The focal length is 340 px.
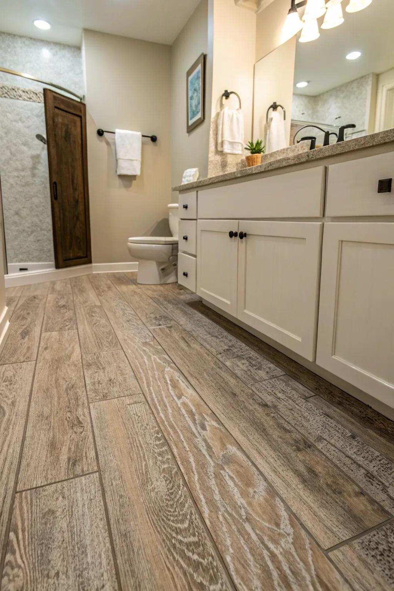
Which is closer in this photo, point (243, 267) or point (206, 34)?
point (243, 267)

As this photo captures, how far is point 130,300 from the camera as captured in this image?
2.46 metres

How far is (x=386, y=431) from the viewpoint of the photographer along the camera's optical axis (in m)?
0.98

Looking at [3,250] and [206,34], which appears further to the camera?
[206,34]

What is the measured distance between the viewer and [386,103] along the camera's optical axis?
133cm

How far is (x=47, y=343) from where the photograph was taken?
5.36 feet

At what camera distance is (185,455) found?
2.87ft

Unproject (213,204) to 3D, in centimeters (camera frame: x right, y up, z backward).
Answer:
(9, 49, -185)

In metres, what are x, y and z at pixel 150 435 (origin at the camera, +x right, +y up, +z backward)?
(-0.13, -0.39, -0.95)

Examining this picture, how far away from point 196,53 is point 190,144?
697mm

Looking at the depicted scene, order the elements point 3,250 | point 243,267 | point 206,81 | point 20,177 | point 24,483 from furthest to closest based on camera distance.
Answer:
1. point 20,177
2. point 206,81
3. point 3,250
4. point 243,267
5. point 24,483

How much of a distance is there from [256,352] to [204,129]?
200cm

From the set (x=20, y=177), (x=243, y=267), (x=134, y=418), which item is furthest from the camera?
(x=20, y=177)

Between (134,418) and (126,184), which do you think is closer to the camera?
(134,418)

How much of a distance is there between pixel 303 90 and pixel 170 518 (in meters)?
2.07

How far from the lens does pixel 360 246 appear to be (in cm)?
94

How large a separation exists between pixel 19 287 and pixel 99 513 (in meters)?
2.61

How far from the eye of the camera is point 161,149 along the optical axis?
146 inches

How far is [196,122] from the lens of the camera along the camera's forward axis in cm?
287

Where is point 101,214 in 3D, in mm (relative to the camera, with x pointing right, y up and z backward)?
(-1000, 843, -3574)

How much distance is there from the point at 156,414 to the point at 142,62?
364 cm

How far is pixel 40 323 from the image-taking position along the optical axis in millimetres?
1931

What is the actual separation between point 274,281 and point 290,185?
356mm
